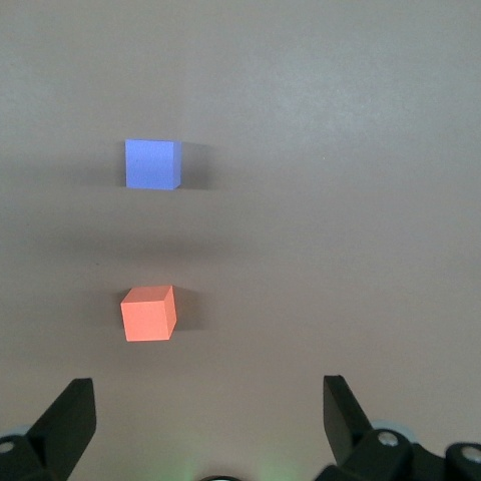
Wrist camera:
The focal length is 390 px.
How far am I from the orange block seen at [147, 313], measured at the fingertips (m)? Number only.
0.393

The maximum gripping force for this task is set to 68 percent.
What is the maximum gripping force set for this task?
The maximum gripping force is set to 68 percent.

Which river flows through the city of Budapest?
The Danube flows through Budapest.

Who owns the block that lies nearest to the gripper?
The owner of that block cannot be determined from the photo.

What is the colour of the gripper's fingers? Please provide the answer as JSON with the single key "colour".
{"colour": "black"}

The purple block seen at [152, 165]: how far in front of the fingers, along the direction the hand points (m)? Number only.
0.334

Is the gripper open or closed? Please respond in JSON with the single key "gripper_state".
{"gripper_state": "open"}

